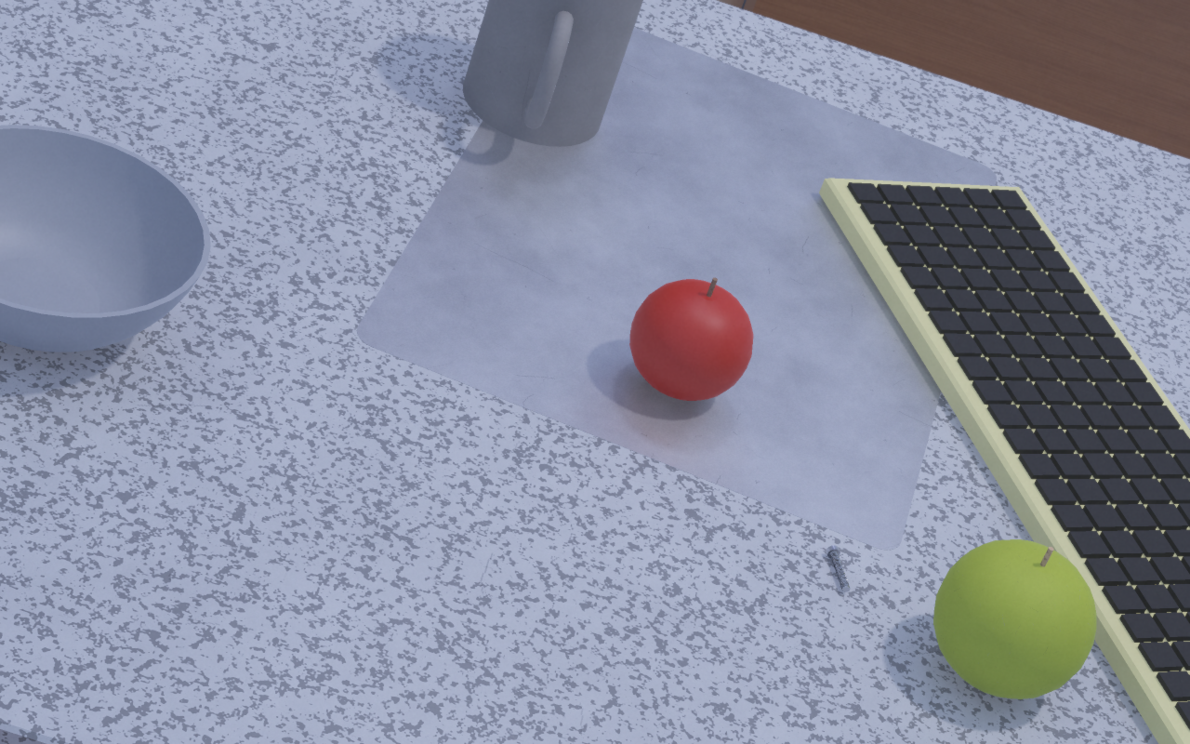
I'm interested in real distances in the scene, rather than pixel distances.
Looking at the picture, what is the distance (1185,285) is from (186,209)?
0.614 meters

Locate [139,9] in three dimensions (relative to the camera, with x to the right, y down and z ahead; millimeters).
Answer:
(-249, -198, 1499)

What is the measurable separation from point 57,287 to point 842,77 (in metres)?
0.572

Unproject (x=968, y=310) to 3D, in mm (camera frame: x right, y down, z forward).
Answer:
(200, -33, 1472)

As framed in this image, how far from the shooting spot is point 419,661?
3.815 ft

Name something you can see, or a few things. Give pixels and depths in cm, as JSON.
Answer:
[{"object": "keyboard", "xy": [1046, 407], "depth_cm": 141.8}, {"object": "mug", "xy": [548, 66], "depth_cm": 143.9}]

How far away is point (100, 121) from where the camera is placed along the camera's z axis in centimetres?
140.6

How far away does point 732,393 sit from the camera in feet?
4.520

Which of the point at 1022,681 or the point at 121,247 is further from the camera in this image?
the point at 121,247

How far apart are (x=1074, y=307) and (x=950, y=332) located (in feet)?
0.301

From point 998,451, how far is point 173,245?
0.424 meters

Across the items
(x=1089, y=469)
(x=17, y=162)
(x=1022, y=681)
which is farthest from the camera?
(x=1089, y=469)

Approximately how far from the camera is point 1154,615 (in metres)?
1.308

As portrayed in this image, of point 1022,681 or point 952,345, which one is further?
point 952,345

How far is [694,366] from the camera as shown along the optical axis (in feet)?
4.353

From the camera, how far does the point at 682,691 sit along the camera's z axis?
119.5 cm

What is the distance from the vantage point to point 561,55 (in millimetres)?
1438

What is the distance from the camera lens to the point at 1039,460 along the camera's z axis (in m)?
1.379
